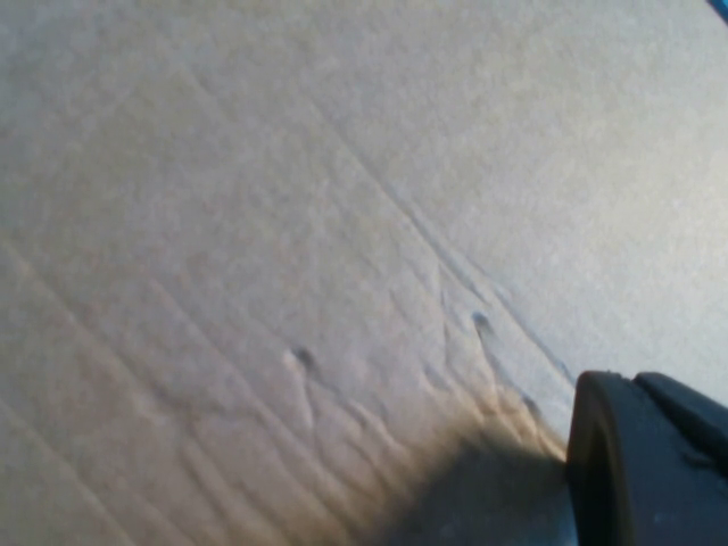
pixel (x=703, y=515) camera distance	0.076 metres
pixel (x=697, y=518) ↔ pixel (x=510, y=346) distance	0.083 metres
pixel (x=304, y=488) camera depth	0.123 metres
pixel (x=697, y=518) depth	0.076 metres
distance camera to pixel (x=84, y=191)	0.124 metres
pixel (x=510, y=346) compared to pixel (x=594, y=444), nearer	pixel (x=594, y=444)
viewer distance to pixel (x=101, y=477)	0.110 metres
